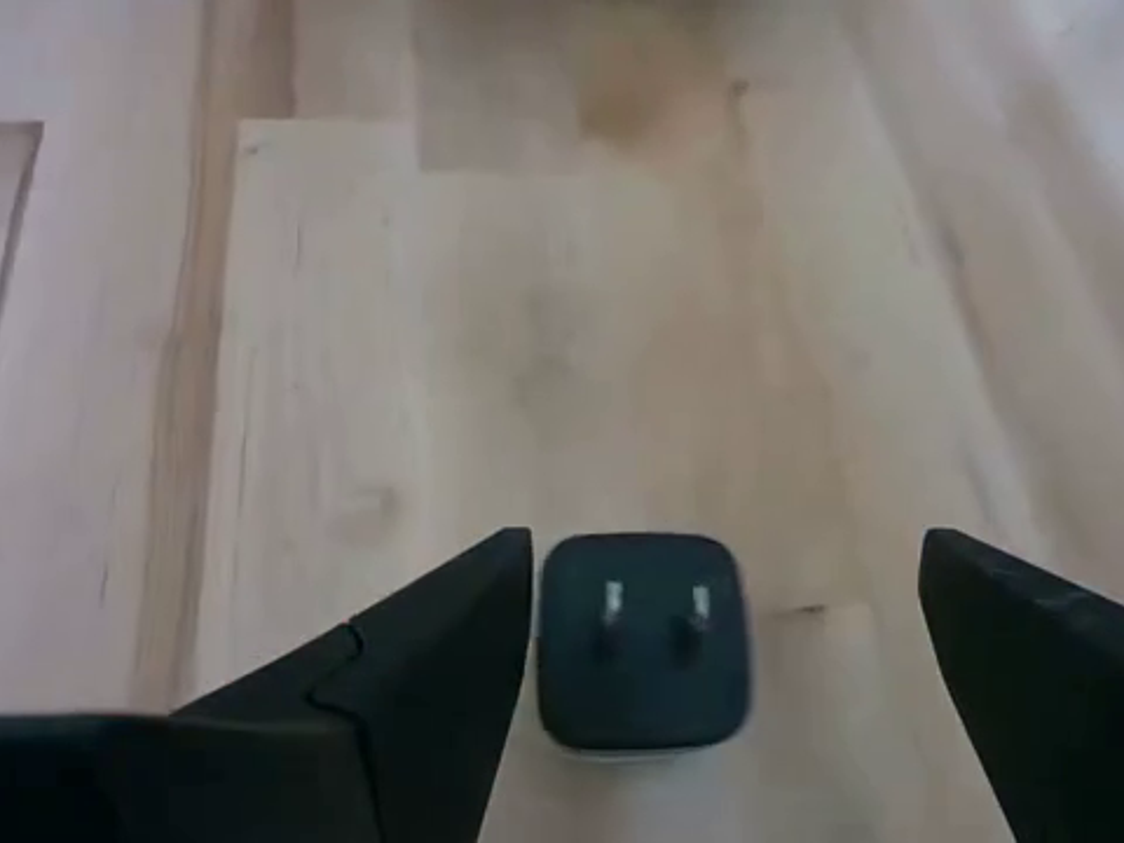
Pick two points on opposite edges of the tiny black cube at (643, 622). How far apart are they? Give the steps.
Actual span ~ 3.2 cm
Edges: (643, 532), (643, 750)
Span in pixels = 750 - 532 = 218 px
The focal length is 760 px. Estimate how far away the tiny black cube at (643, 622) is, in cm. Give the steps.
Distance = focal length * actual span / span in pixels = 760 * 3.2 / 218 = 11.2 cm
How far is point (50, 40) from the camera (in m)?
0.196
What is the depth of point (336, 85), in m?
0.204
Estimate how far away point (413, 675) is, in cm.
6.7
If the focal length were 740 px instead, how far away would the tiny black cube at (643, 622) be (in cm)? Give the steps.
Distance = focal length * actual span / span in pixels = 740 * 3.2 / 218 = 10.9 cm
